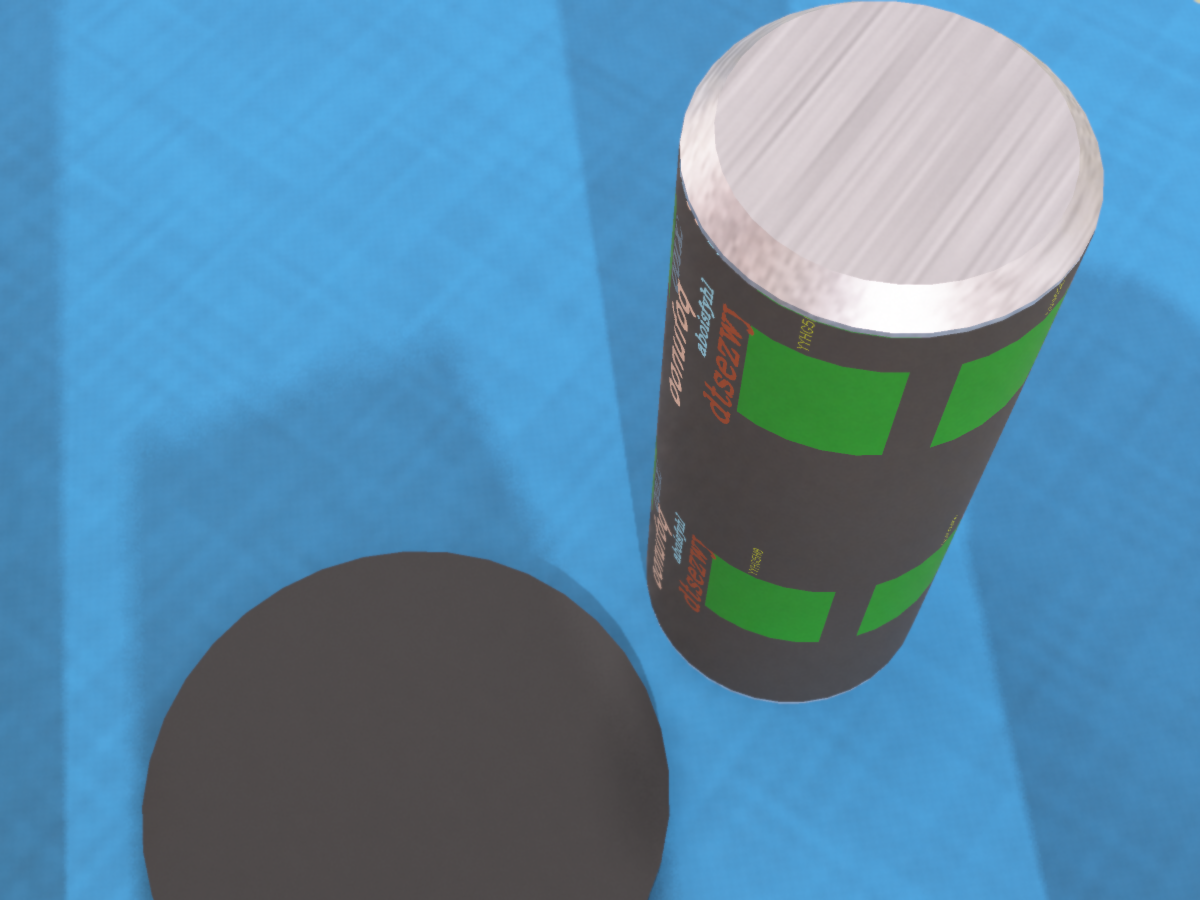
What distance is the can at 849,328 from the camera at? Around 0.187 m.
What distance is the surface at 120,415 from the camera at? Around 0.330 m.
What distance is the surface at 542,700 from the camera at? Around 0.296 m.
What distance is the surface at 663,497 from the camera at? Around 0.263 m.
